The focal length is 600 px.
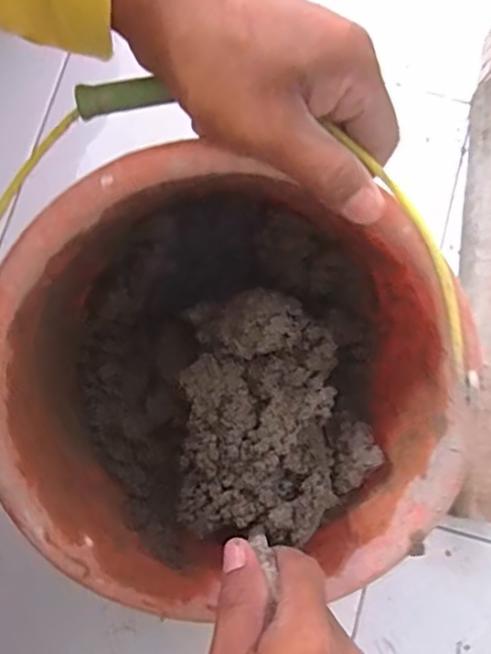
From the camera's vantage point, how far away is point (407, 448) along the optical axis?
38.5 cm

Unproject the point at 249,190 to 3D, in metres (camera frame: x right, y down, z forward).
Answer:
(0.002, -0.092, 0.404)

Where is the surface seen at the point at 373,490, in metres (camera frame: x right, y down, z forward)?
(0.084, 0.108, 0.400)

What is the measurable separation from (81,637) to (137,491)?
7.29 inches

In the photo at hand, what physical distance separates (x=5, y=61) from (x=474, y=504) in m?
0.618

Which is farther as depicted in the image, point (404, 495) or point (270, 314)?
point (404, 495)

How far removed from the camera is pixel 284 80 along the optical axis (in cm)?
24.4

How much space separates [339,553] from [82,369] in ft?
0.695

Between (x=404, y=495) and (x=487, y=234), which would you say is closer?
(x=404, y=495)

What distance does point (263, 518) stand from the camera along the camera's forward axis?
1.181 feet

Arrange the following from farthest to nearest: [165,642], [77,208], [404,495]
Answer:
1. [165,642]
2. [404,495]
3. [77,208]

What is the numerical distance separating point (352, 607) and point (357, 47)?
452 mm

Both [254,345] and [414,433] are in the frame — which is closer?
[254,345]

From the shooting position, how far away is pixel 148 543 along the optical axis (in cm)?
39.7

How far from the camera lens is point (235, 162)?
280 millimetres

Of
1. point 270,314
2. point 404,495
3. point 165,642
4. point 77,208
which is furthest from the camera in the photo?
point 165,642

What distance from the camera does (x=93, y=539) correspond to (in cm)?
37.8

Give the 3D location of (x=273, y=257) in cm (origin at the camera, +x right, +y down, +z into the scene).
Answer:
(2.0, -4.9, 42.1)

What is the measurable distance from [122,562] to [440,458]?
0.677 feet

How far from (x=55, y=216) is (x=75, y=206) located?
11 mm

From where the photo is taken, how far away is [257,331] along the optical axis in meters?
0.340

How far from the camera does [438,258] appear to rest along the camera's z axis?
0.978ft

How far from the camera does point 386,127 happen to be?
27.5cm
